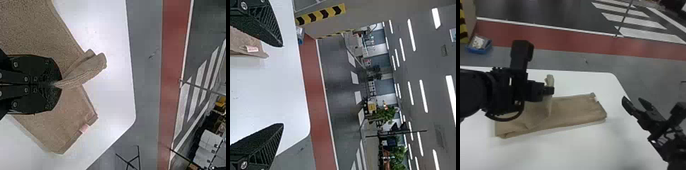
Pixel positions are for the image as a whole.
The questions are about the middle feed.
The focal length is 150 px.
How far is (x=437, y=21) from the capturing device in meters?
3.613

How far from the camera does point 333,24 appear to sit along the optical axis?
2544 millimetres

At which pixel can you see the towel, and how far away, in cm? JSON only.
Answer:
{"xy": [237, 40], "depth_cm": 29.6}

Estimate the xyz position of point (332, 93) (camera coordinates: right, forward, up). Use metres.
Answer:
(-0.252, 3.764, -0.216)

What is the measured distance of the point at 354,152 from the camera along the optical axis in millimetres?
4751

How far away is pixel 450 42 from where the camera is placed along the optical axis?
10.600 feet

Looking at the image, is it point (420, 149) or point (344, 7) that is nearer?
point (344, 7)

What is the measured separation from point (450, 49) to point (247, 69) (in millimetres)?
3987

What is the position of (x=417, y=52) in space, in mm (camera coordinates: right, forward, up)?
(2854, 5830, 1259)

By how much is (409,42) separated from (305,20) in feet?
19.313

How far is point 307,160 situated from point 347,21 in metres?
2.143

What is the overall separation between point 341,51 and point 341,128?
117.25 inches

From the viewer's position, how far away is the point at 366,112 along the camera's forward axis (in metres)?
8.961

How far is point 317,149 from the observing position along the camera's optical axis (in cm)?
245.7

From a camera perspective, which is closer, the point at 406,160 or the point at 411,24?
the point at 411,24

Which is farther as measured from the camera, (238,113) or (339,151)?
(339,151)

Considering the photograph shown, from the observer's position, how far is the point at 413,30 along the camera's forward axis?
229.21 inches

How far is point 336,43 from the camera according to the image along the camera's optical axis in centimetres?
521.8
